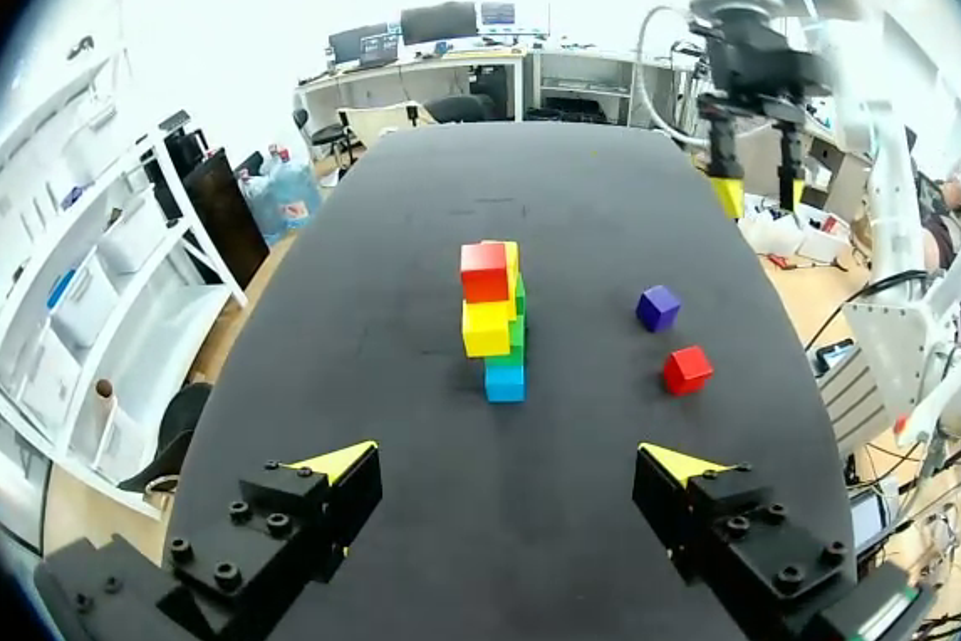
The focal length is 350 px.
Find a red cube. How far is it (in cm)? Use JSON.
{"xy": [483, 260], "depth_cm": 22.9}
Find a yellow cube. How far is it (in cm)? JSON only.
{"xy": [483, 328], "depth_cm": 23.1}
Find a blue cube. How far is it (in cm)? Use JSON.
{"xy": [507, 386], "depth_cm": 27.6}
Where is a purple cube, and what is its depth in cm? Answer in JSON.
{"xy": [659, 307], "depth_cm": 31.4}
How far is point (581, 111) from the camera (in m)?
2.398
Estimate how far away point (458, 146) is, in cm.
64.6
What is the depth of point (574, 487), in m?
0.242
